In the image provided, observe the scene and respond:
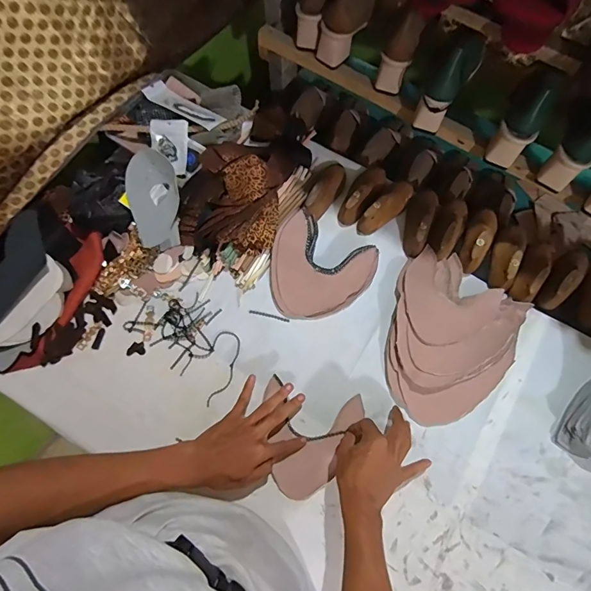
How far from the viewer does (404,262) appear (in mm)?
717

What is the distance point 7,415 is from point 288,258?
75.9 centimetres

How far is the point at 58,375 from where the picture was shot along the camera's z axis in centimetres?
64.0

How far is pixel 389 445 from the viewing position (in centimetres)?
52.7

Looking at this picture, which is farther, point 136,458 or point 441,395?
point 441,395

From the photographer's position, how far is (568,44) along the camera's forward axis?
47.6 centimetres

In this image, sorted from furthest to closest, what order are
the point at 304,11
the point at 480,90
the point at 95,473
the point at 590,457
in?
the point at 480,90 > the point at 304,11 > the point at 590,457 > the point at 95,473

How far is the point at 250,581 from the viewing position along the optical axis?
14.38 inches

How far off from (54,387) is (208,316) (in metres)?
0.265

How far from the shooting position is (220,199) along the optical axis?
0.695 m

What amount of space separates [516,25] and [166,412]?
27.80 inches

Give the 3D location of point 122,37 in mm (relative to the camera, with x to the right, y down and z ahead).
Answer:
(-311, -465, 708)

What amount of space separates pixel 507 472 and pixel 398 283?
34.0 cm

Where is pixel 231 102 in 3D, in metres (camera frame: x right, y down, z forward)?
(-0.122, -0.365, 0.745)

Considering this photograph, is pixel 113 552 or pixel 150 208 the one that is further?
pixel 150 208

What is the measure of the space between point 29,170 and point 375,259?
2.074 ft

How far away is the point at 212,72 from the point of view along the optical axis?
1052 millimetres

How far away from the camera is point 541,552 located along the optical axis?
0.567m

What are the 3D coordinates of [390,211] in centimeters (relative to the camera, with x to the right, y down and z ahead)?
(17.3, -15.5, 72.2)

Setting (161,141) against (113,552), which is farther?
(161,141)

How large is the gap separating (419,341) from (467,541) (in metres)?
0.295

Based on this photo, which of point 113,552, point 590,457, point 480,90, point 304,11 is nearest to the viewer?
point 113,552

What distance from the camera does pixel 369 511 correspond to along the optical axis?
1.561 ft
